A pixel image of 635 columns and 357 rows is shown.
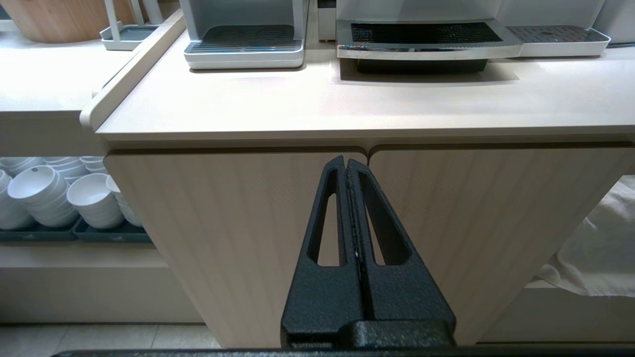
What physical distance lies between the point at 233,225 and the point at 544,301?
2.684ft

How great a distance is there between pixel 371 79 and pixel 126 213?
760mm

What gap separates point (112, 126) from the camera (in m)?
0.459

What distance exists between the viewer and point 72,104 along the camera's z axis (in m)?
0.517

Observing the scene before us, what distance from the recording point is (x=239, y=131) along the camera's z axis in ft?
1.469

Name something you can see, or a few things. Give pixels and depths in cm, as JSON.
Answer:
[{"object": "cabinet doors", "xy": [238, 238], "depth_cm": 61.4}]

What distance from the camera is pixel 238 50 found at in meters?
0.573

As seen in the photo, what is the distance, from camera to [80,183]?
0.863m

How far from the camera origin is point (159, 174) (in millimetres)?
497

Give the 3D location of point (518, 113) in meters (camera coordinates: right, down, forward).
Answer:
(0.292, -0.101, 0.469)

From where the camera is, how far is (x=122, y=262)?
0.878m

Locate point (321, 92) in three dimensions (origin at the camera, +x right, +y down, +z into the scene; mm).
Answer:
(5, -148, 525)

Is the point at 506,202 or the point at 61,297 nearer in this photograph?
the point at 506,202

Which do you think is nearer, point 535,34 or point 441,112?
point 441,112

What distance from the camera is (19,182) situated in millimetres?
863

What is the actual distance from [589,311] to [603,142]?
2.158 feet

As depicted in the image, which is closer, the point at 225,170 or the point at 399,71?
the point at 225,170

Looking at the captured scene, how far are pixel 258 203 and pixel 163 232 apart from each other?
0.204 meters
